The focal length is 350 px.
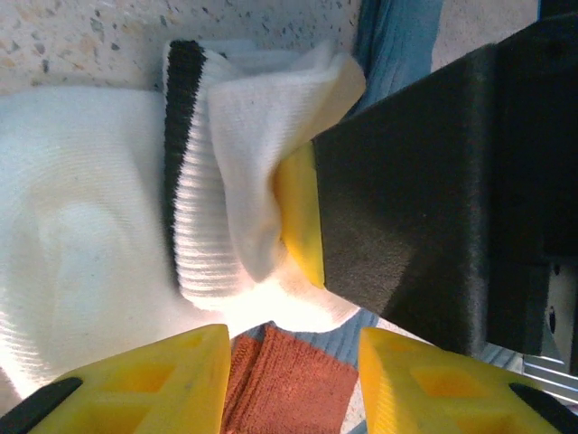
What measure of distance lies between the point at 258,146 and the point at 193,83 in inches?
1.09

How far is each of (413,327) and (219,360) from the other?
1.76 inches

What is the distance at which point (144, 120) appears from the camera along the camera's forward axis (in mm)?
106

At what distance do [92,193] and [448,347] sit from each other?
96mm

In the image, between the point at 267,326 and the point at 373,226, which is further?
the point at 267,326

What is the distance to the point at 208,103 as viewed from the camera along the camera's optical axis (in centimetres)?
9.7

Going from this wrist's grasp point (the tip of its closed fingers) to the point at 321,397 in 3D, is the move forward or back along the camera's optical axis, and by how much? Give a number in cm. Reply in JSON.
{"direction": "forward", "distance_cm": 6.4}

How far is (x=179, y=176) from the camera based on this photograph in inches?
4.03

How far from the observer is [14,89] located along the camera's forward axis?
8.3 centimetres

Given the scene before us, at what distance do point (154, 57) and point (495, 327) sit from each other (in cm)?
11.5

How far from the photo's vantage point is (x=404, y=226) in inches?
2.80

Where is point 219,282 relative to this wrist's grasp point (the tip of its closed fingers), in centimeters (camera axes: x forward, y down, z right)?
(1.7, -1.4, -2.3)

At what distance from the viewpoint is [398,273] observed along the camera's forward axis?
74mm

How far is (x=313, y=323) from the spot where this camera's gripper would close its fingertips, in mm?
19

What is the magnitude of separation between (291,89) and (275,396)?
113 mm

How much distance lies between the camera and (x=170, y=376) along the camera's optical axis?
0.066 meters

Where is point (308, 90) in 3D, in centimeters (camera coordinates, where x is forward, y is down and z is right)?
(9.1, -3.3, 0.5)

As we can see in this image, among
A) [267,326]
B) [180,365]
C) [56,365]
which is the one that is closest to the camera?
[180,365]

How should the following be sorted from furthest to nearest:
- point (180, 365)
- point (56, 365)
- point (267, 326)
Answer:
1. point (267, 326)
2. point (56, 365)
3. point (180, 365)

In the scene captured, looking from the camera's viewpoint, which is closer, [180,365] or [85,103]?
[180,365]

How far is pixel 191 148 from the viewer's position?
0.331 feet

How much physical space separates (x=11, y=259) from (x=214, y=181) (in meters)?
0.054

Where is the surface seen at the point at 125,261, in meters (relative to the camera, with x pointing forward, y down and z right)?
(0.104, 0.013, -0.048)

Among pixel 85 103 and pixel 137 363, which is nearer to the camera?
pixel 137 363

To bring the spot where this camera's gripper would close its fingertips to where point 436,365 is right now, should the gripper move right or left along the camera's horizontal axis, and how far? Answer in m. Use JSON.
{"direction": "right", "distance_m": 0.028}

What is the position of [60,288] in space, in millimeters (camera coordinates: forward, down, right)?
(92, 19, -60)

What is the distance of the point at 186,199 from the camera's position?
10.4cm
